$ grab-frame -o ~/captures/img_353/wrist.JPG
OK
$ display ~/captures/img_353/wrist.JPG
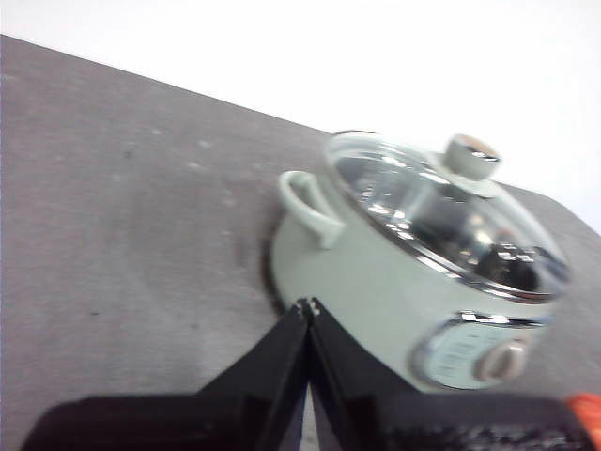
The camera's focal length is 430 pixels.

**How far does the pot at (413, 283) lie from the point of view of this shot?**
I'd estimate 288 millimetres.

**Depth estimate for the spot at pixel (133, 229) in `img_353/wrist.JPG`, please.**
398 millimetres.

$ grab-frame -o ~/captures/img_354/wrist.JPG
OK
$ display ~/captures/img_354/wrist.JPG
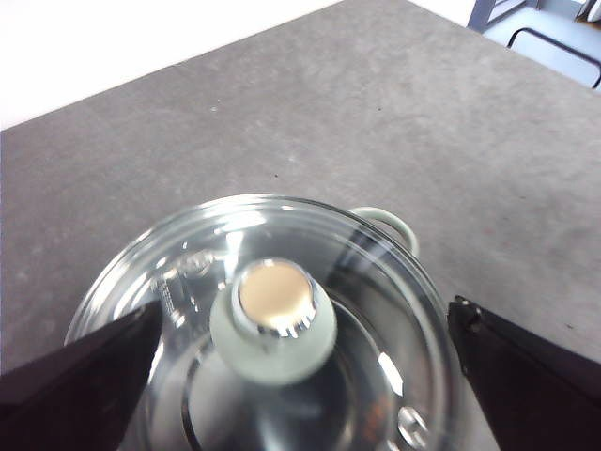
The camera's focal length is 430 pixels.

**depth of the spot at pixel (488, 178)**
Maybe 591 millimetres.

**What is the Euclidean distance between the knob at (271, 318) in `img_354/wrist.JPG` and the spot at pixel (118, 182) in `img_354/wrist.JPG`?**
I'd say 387 millimetres.

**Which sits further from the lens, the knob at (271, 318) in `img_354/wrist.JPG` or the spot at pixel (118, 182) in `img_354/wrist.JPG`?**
The spot at pixel (118, 182) in `img_354/wrist.JPG`, it's more distant.

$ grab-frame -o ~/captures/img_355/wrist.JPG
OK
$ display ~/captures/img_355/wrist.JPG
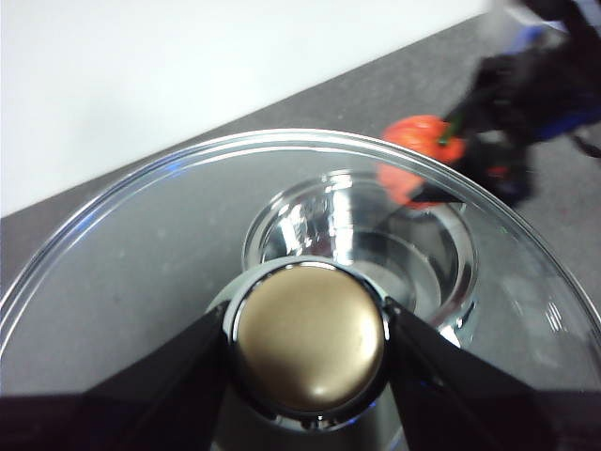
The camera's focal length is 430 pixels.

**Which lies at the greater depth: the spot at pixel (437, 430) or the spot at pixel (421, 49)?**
The spot at pixel (421, 49), it's more distant.

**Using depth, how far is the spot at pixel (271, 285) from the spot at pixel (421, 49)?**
The distance is about 1003 millimetres.

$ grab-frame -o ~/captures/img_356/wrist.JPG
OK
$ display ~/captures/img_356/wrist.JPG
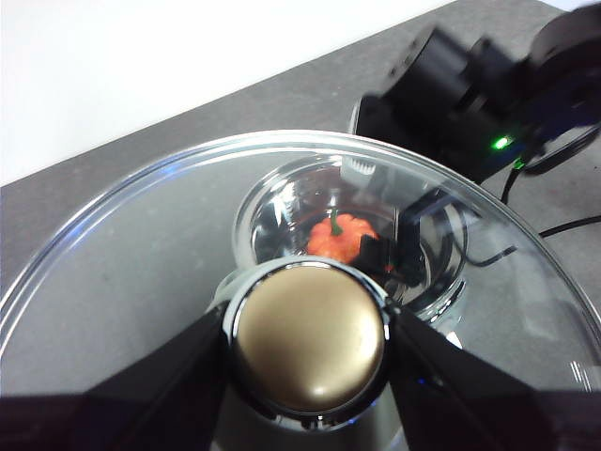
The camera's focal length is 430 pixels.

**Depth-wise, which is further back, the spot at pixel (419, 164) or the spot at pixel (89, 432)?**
The more distant is the spot at pixel (419, 164).

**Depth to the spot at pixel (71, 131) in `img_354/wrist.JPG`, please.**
The camera is 577 millimetres from the spot at pixel (71, 131) in `img_354/wrist.JPG`.

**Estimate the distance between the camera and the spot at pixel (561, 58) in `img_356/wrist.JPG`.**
The depth is 251 millimetres.

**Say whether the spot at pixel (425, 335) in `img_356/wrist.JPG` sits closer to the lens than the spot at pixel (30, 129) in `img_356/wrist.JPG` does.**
Yes.

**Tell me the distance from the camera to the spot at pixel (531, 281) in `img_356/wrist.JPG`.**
192 millimetres from the camera.

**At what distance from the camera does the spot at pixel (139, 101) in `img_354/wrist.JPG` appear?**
It's 632 millimetres away.

